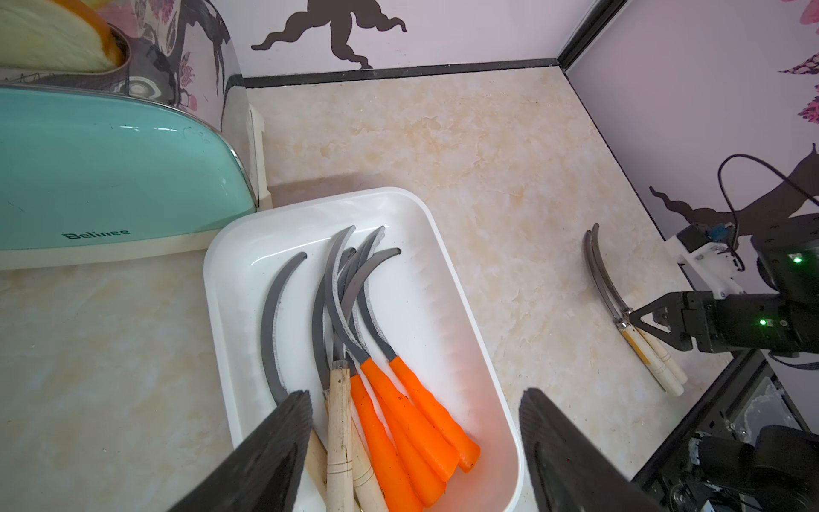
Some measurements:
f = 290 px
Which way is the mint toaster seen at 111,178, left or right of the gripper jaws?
left
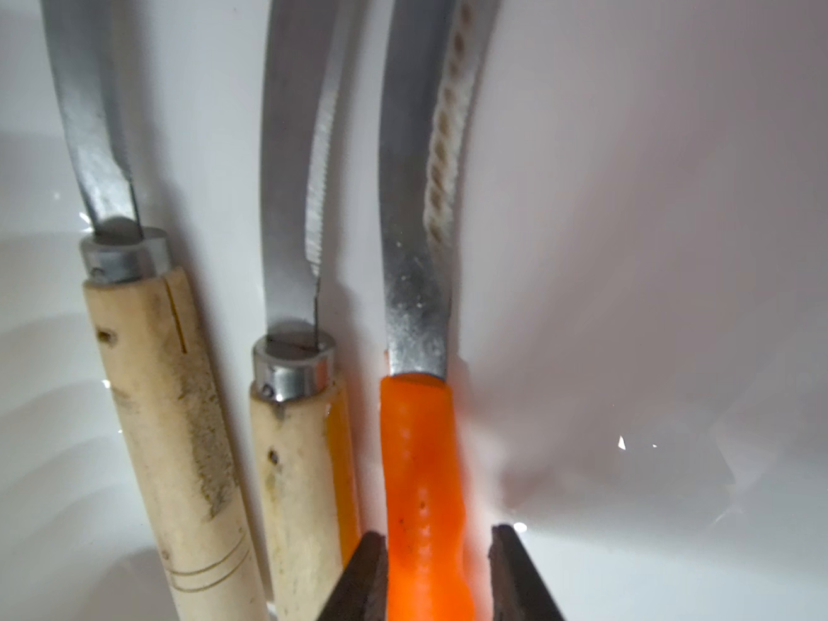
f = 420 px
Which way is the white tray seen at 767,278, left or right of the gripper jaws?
right
